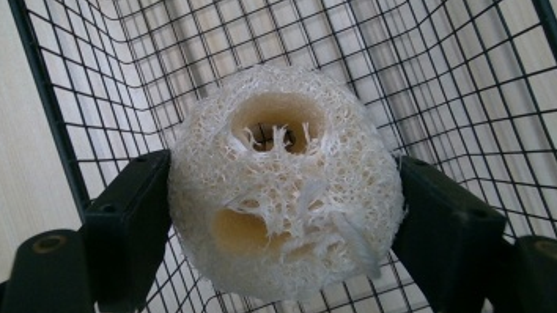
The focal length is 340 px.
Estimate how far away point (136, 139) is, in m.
0.185
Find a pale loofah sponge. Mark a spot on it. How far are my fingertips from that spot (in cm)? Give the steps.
Where the fingertips would meet: pixel (268, 167), depth: about 11.2 cm
Pale loofah sponge: pixel (287, 213), depth: about 7.8 cm
Ahead = object depth - fingertip depth = 7.8 - 11.2 = -3.4 cm
Right of the fingertips: about 0.1 cm
Down from the fingertips: about 0.8 cm
Total distance = sqrt(ahead^2 + right^2 + down^2) = sqrt((-3.4)^2 + 0.1^2 + 0.8^2) = 3.5 cm
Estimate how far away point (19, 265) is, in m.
0.058
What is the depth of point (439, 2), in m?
0.169
